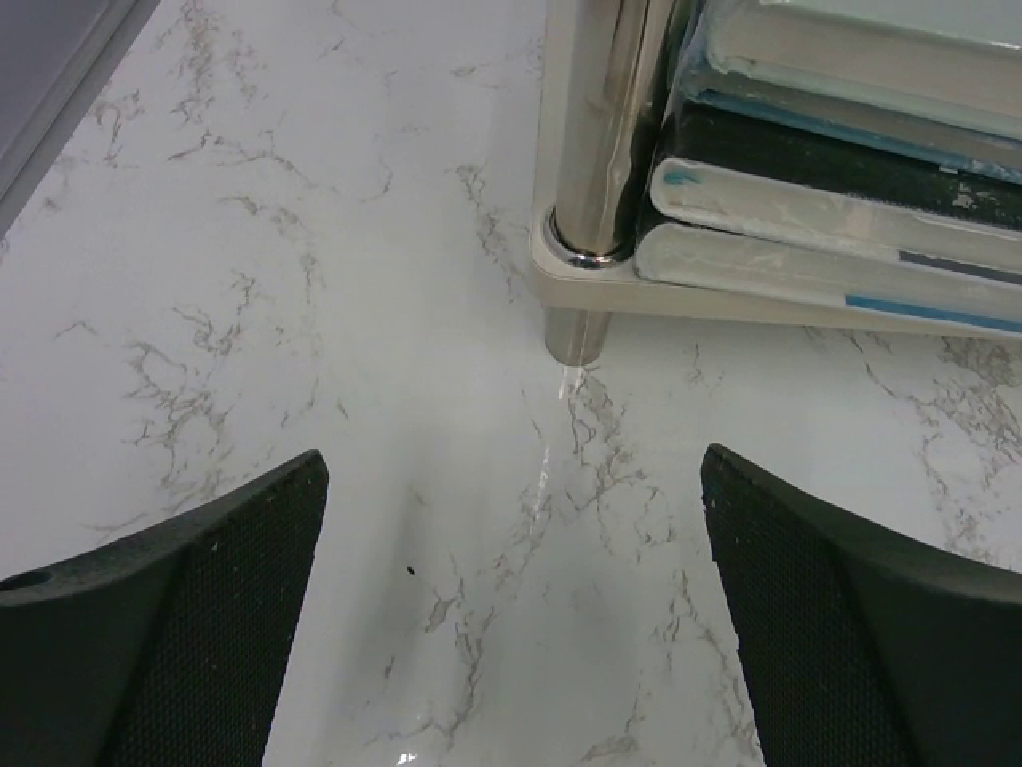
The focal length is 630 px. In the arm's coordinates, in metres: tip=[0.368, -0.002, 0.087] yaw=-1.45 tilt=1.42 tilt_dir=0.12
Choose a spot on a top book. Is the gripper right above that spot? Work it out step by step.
Top book: at (934, 59)
Where the gripper would land: (511, 550)
Offset right in the picture ≈ 0.081 m
Offset up in the picture ≈ 0.055 m
Picture right, in the arm's axes = (cos(yaw), sin(yaw)) = (cos(-1.45), sin(-1.45)) = (0.121, -0.993)
Picture up, in the arm's axes = (-sin(yaw), cos(yaw)) = (0.993, 0.121)
Move = offset right × picture right + offset up × picture up = 0.081 × (0.121, -0.993) + 0.055 × (0.993, 0.121) = (0.064, -0.074) m
Target = tip + move = (0.368, -0.002) + (0.064, -0.074) = (0.432, -0.076) m
Distance to move = √(0.064² + (-0.074)²) = 0.098 m
Lined up (within 0.02 m)? 0.098 ≥ 0.02, so no
